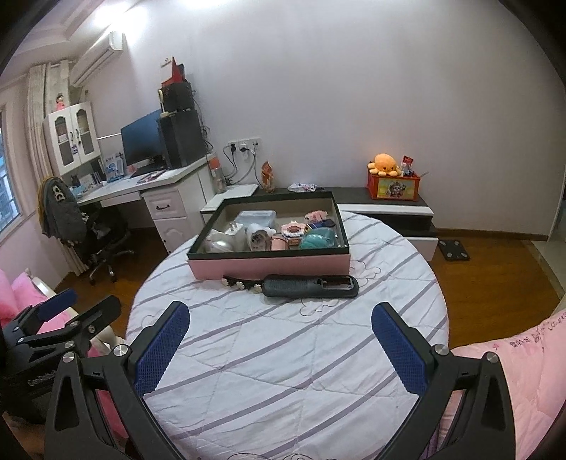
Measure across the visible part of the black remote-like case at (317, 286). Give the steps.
Real size ≈ 14.9 cm
Edge pixels: (262, 286), (358, 287)
Apparent size = √((358 - 262)² + (287 - 286)²) = 96 px
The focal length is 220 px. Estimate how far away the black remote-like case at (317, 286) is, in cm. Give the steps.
Distance from the camera = focal length × real size / apparent size = 220 × 14.9 / 96 = 34.1 cm
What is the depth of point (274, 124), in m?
1.31
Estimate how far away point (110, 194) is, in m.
1.22
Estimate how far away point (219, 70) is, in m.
1.11
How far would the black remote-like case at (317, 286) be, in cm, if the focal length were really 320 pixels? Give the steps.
Distance from the camera = focal length × real size / apparent size = 320 × 14.9 / 96 = 49.7 cm
